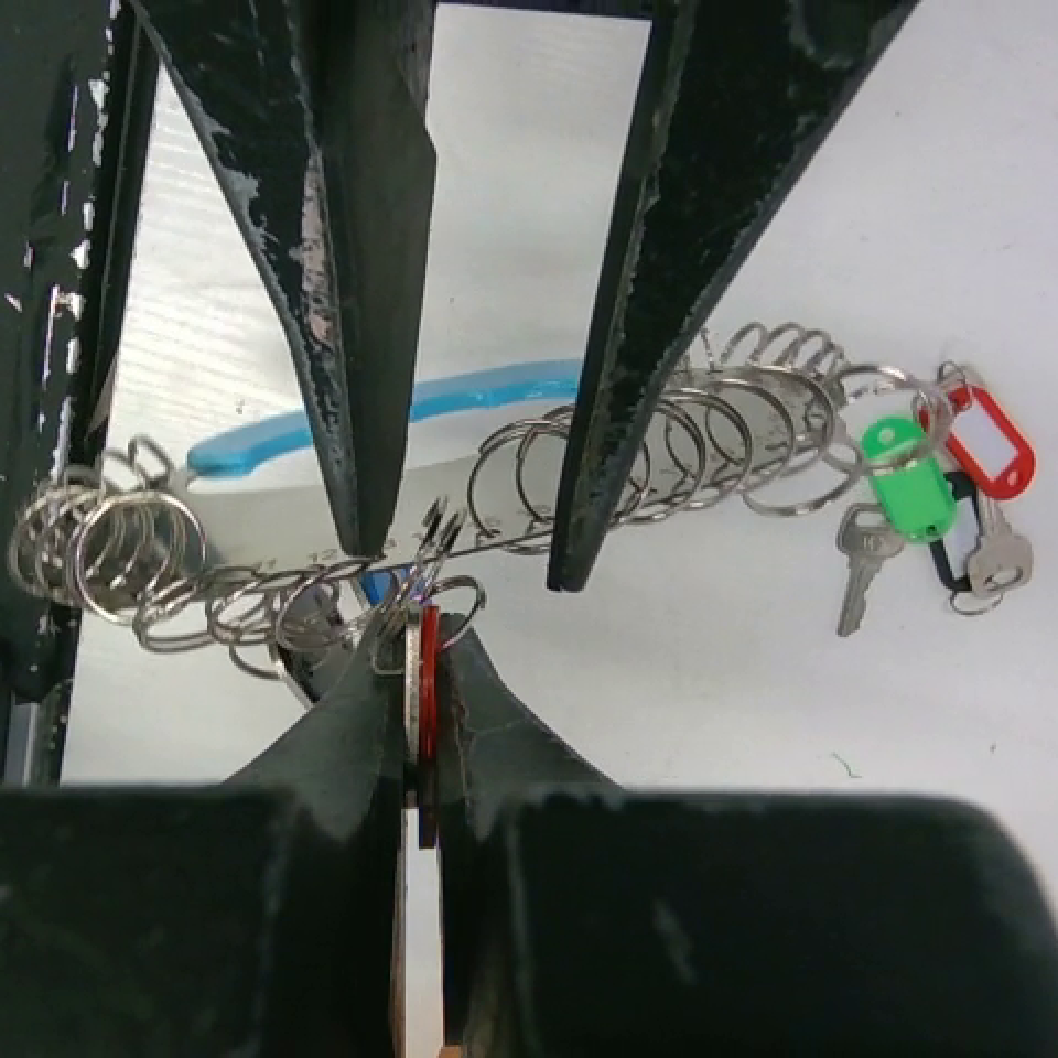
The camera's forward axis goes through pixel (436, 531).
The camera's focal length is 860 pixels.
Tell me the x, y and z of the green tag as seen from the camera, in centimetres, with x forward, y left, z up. (30.2, -17.0, 0.9)
